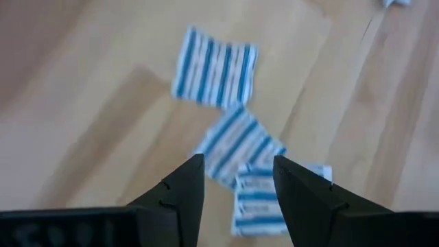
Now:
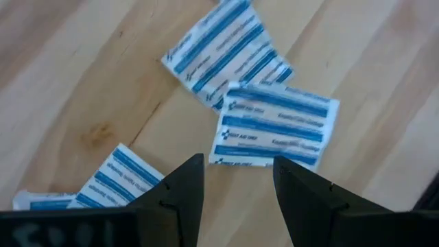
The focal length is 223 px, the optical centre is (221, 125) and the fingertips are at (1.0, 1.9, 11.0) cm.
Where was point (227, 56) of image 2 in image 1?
[234, 147]
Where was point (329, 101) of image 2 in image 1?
[322, 169]
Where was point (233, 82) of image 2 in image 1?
[242, 165]
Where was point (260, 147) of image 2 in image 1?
[272, 215]
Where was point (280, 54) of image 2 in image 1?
[274, 138]
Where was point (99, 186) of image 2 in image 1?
out of view
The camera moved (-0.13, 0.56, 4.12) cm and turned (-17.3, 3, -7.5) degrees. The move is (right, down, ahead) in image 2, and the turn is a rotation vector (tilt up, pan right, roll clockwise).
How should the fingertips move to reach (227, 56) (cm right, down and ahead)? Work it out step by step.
Match in image 1: (234, 147)
Lens distortion: small
With the camera's turn undone = (234, 147) rotated by (17.3, -3, 7.5) degrees = (224, 80)
Shift in y = 80 - 56 = 24 px
Pixels from centre = 80 - 125 = -45 px
Depth = (focal length * move down - pixels from centre * move ahead) / shift = (223 * 0.56 - (-45) * 4.12) / 24 = (124.88 - (-185.4)) / 24 = 310.28 / 24 = 12.9 cm
Right of the camera = (x - centre x) * depth / focal length = (227 - 221) * 12.9 / 223 = 0.3 cm
Down from the camera = (y - centre y) * depth / focal length = (56 - 125) * 12.9 / 223 = -4.0 cm
From the fingertips = (right, down, depth) - fingertips = (0.3, -4.0, 12.9) - (1.0, 1.9, 11.0) = (-0.7, -5.9, 1.9) cm
Would closing now pinch that exact spot? no
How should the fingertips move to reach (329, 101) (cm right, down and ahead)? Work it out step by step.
Match in image 1: (322, 169)
Lens distortion: small
With the camera's turn undone = (322, 169) rotated by (17.3, -3, 7.5) degrees = (304, 113)
Shift in x = 304 - 329 = -25 px
Pixels from centre = 304 - 221 = 83 px
Depth = (focal length * move right - pixels from centre * move ahead) / shift = (223 * (-0.13) - 83 * 4.12) / (-25) = (-28.99 - 341.96) / (-25) = -370.95 / (-25) = 14.8 cm
Right of the camera = (x - centre x) * depth / focal length = (329 - 221) * 14.8 / 223 = 7.2 cm
Down from the camera = (y - centre y) * depth / focal length = (101 - 125) * 14.8 / 223 = -1.6 cm
From the fingertips = (right, down, depth) - fingertips = (7.2, -1.6, 14.8) - (1.0, 1.9, 11.0) = (6.2, -3.5, 3.8) cm
Would closing now pinch that exact spot? no
